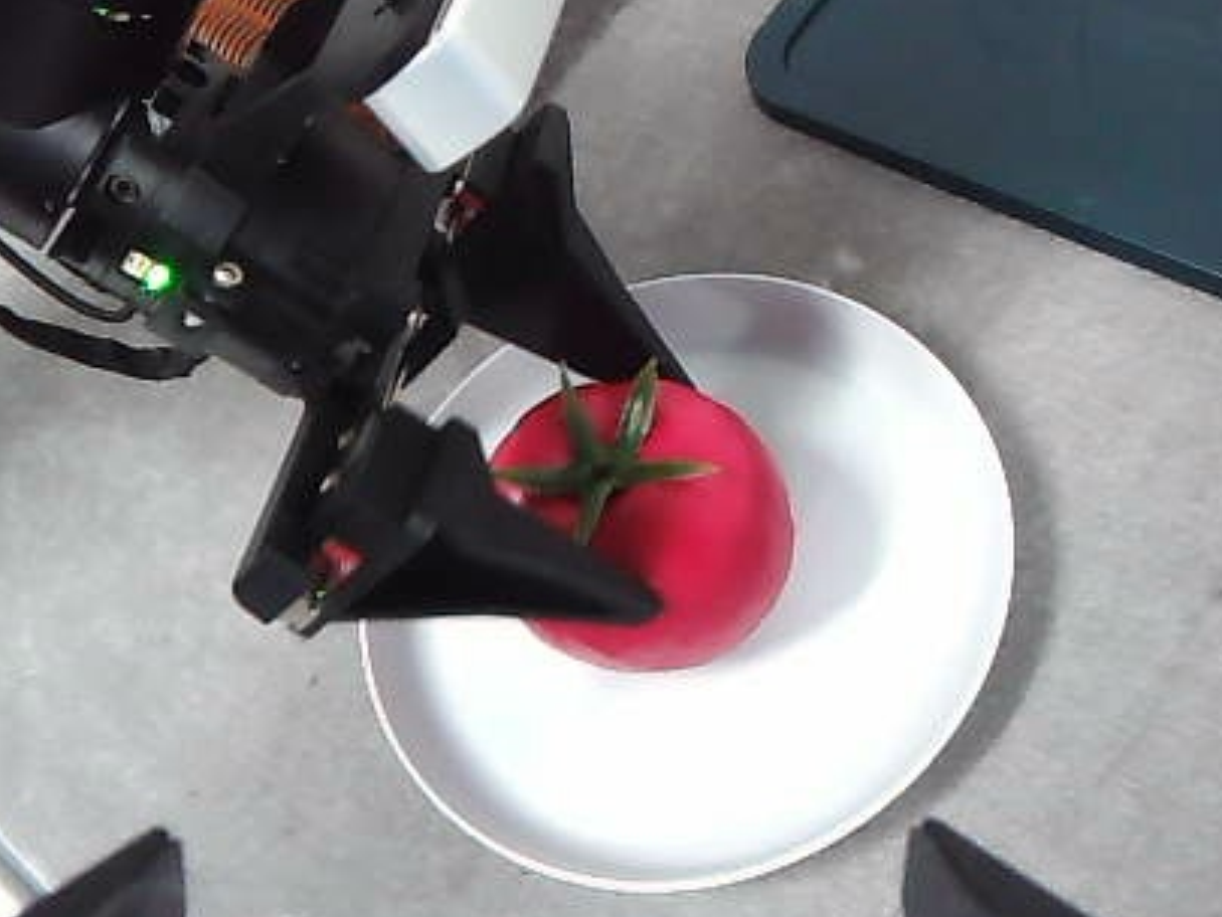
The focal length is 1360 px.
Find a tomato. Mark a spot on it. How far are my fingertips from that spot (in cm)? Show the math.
Where the fingertips would meet: at (553, 868), depth: about 12.3 cm
Tomato: at (650, 463), depth: about 33.0 cm
Forward = object depth - fingertip depth = 33.0 - 12.3 = 20.7 cm
Right of the fingertips: about 2.5 cm
Down from the fingertips: about -4.9 cm
Total distance = sqrt(forward^2 + right^2 + down^2) = sqrt(20.7^2 + 2.5^2 + (-4.9)^2) = 21.4 cm
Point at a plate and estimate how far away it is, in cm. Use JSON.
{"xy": [710, 773], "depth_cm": 36.3}
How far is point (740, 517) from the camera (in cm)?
33.5
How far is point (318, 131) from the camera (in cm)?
27.1
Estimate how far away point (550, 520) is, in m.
0.335
